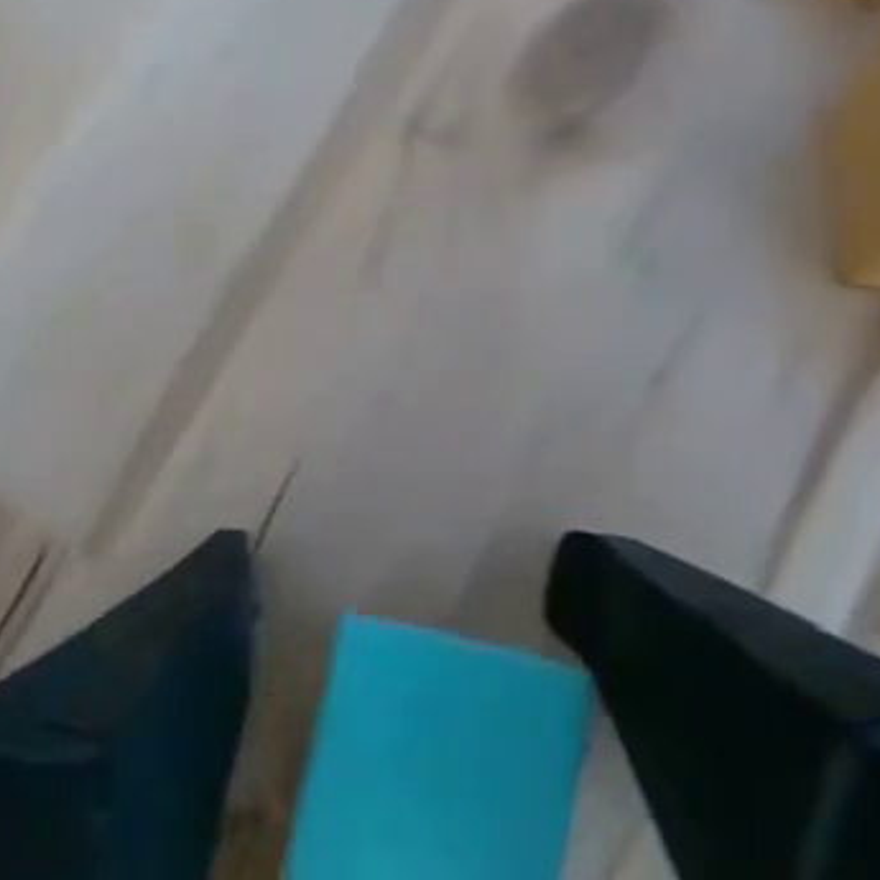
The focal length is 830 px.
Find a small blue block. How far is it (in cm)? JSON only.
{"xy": [447, 761], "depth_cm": 7.8}
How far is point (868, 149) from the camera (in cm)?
8.3
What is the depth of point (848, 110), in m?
0.086
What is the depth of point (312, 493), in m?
0.084
